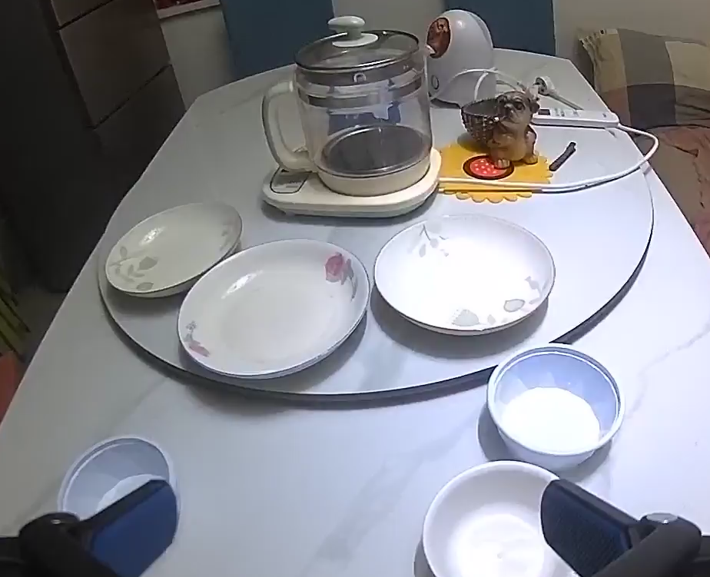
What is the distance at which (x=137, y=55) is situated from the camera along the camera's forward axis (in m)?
1.769

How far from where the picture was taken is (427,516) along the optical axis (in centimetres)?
39.2

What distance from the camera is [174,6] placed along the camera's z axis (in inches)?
73.47

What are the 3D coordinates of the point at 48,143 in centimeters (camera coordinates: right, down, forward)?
(-99.4, -49.6, 163.2)

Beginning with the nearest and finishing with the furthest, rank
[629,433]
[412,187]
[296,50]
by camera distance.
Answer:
1. [629,433]
2. [412,187]
3. [296,50]

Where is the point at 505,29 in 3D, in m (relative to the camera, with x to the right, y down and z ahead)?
(0.508, -0.903, 1.777)

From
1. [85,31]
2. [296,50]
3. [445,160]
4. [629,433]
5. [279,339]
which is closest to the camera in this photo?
[629,433]

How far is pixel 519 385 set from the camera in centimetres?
50.4

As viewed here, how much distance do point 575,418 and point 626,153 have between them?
1.715 ft

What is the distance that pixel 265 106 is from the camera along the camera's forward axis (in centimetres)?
68.6

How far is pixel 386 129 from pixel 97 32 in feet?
4.509

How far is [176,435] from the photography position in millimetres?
533

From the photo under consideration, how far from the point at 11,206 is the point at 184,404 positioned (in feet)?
5.729

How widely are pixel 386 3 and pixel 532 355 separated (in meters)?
1.718

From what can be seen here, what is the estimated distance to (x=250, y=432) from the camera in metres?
0.522

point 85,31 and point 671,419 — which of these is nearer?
point 671,419

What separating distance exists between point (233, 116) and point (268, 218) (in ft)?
1.522

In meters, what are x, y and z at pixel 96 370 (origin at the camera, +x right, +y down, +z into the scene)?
(-0.308, 0.092, 0.624)

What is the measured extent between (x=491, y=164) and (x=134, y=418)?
0.573 meters

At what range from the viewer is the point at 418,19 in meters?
1.864

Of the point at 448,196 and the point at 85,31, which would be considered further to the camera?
the point at 85,31

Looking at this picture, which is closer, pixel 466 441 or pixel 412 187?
pixel 466 441

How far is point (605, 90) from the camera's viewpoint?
5.625 ft
